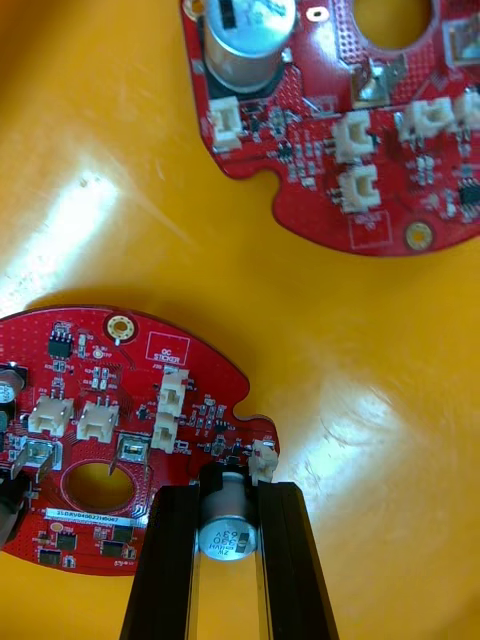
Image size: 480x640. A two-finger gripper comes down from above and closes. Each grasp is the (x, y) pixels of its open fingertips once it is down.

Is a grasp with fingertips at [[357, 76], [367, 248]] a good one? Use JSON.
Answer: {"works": true}

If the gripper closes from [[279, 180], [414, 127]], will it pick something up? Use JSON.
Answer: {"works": false, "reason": "blocked"}

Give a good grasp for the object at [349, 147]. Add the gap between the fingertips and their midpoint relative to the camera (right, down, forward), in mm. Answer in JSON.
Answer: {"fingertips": [[347, 57], [355, 267]], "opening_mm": 44, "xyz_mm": [26, -32, 85]}

